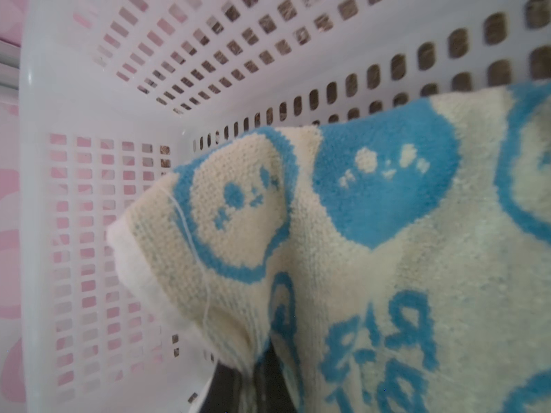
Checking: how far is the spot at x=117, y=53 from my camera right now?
It's about 12.3 centimetres away.

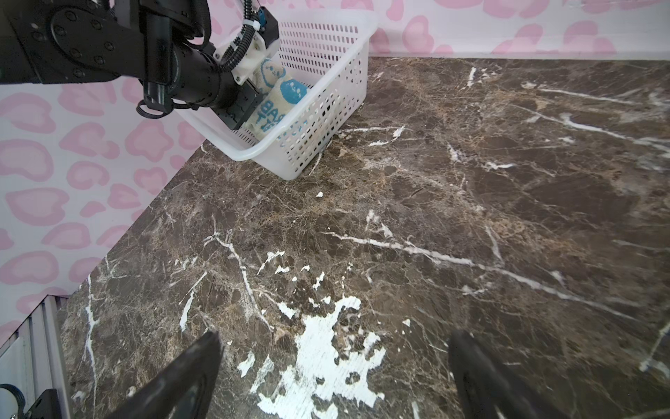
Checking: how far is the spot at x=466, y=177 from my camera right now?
It's about 27.1 centimetres away.

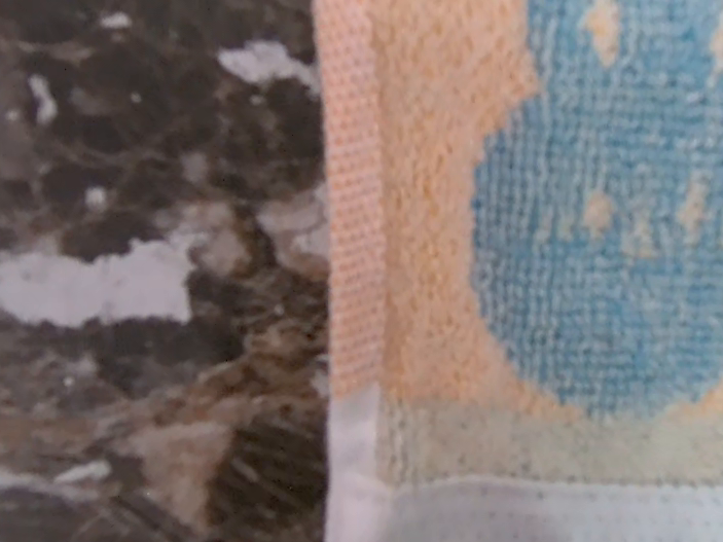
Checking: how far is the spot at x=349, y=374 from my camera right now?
It's about 8.8 centimetres away.

